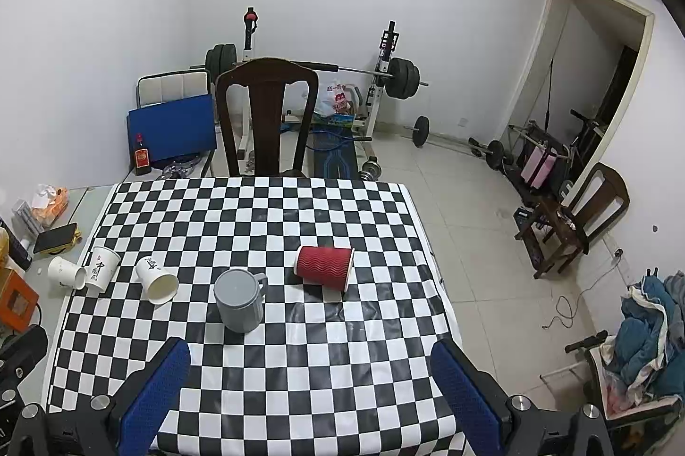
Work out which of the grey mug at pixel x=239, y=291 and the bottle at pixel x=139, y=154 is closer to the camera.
The grey mug.
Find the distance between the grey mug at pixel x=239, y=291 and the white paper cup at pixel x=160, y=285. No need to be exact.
18cm.
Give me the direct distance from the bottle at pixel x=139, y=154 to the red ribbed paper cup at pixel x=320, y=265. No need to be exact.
115cm.
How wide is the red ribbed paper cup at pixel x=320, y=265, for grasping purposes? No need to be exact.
7cm.
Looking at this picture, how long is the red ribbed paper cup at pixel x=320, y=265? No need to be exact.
11cm.
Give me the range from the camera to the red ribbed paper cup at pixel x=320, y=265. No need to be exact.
55cm.
